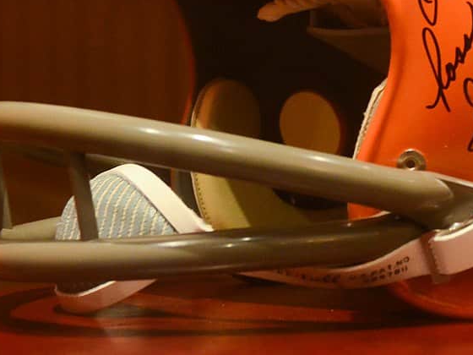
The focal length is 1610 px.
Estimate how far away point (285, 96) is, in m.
0.789
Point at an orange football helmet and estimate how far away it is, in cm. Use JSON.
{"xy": [445, 1], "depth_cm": 63.2}
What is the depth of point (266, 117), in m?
0.785
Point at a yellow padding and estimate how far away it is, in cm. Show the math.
Position in the image: (241, 193)
Edge pixels: (209, 84), (265, 224)
Size in pixels = sqrt((265 - 209)**2 + (224 - 84)**2) = 151 px
Physical size ~ 7.0 cm
Distance = focal length * physical size / size in pixels = 1610 * 7.0 / 151 = 74.6 cm
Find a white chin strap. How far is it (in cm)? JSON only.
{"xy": [375, 272], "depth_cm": 63.5}
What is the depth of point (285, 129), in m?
0.785
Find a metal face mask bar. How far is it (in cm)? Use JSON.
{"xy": [380, 241], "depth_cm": 62.2}
